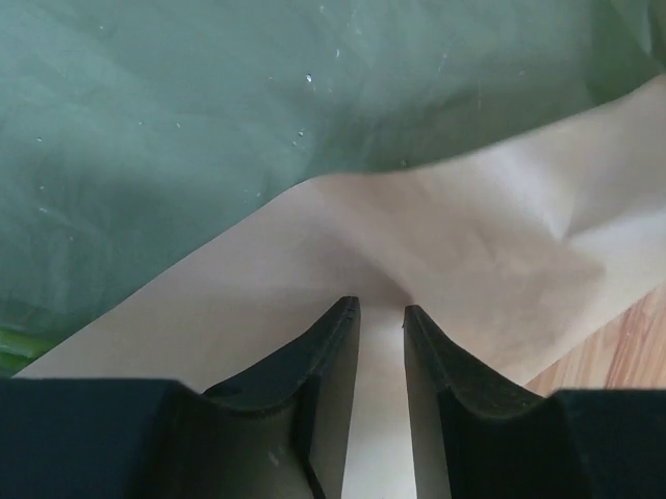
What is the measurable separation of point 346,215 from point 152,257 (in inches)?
2.29

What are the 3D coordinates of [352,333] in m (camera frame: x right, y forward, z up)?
(0.006, 0.136, -0.025)

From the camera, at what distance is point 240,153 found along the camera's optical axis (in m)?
0.133

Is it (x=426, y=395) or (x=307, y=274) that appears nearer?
(x=426, y=395)

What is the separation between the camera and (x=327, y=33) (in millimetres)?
135

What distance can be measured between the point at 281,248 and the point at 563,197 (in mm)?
110

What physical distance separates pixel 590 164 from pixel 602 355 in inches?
3.37

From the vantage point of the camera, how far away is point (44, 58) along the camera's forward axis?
117 mm

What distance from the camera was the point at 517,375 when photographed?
0.175 m

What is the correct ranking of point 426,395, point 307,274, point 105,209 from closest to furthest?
point 426,395 → point 105,209 → point 307,274

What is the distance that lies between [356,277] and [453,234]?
0.038 m

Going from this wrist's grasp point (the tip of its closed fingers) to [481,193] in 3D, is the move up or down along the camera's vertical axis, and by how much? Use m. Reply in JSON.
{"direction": "up", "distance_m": 0.040}

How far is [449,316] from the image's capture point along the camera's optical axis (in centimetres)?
16.2

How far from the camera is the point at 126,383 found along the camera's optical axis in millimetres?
36

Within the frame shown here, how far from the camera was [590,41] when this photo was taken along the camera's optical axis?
0.551ft

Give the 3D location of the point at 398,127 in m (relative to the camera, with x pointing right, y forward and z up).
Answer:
(0.022, 0.149, 0.041)

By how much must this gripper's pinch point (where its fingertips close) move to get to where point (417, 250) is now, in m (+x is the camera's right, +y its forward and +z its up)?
(0.017, 0.006, 0.020)

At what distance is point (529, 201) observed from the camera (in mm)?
161

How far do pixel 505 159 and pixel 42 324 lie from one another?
152mm

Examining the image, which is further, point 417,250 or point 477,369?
point 417,250

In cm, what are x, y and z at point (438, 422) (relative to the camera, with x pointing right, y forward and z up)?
(1.6, 6.7, -2.7)

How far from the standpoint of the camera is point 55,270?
0.123 m

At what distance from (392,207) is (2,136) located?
0.107 m

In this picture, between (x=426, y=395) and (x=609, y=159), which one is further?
(x=609, y=159)

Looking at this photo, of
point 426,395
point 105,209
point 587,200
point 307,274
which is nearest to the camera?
point 426,395

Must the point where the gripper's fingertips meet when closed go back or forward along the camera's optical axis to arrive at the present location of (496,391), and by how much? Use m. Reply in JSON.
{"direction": "back", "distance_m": 0.073}

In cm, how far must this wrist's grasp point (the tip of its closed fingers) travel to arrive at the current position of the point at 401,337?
2.1
